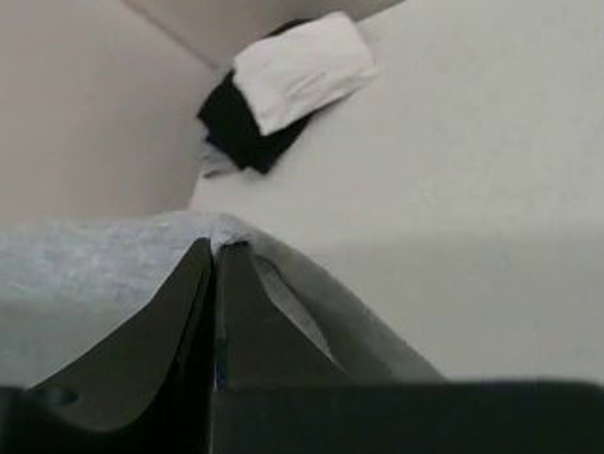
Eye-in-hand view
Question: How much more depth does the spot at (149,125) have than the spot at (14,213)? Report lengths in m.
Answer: 0.167m.

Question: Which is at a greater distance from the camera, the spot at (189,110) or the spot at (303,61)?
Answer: The spot at (189,110).

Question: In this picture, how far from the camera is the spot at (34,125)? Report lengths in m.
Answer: 0.968m.

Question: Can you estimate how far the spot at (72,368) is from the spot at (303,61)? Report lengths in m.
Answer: 0.813m.

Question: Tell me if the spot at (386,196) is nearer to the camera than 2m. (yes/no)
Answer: Yes.

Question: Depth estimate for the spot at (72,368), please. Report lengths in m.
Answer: 0.086m.

